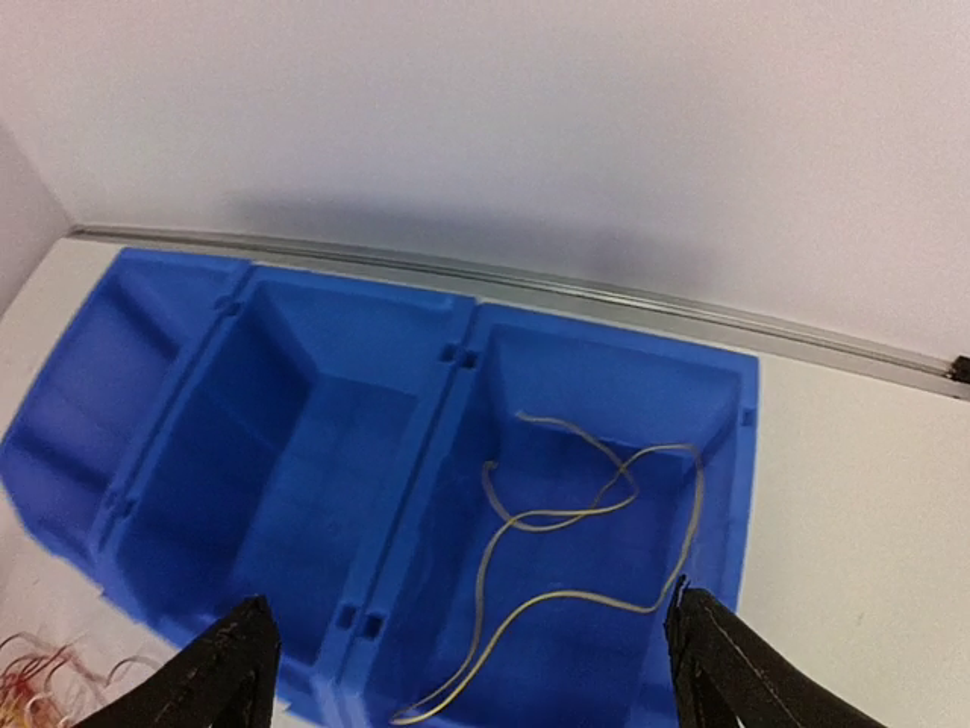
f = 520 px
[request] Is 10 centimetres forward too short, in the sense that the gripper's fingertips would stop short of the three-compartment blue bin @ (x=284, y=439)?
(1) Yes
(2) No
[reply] 1
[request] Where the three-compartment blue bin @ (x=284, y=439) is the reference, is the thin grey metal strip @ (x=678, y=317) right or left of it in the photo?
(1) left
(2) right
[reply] 2
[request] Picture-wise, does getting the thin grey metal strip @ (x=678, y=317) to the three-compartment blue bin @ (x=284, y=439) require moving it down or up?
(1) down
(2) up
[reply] 1
